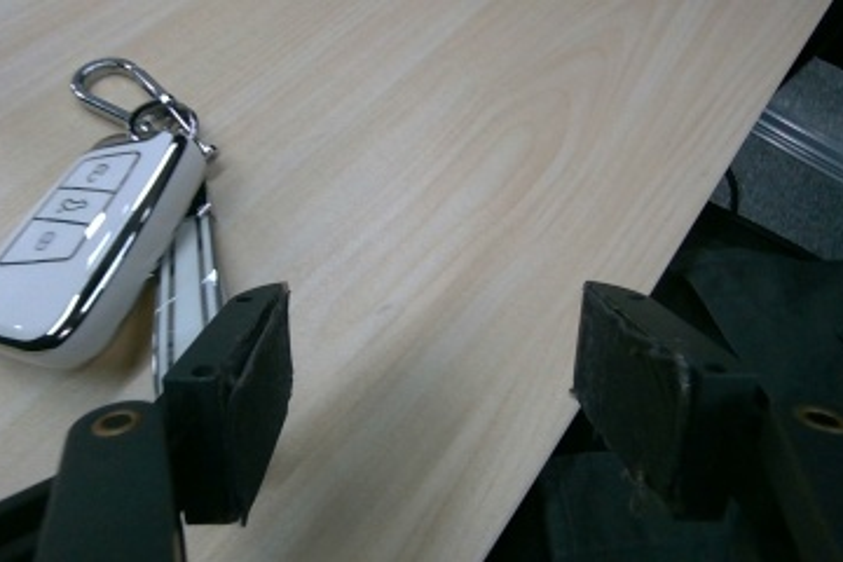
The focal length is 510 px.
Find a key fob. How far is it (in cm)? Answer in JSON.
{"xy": [45, 303], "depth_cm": 11.5}
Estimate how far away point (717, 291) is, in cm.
27.1
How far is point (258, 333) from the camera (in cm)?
8.3
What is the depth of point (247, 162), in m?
0.162
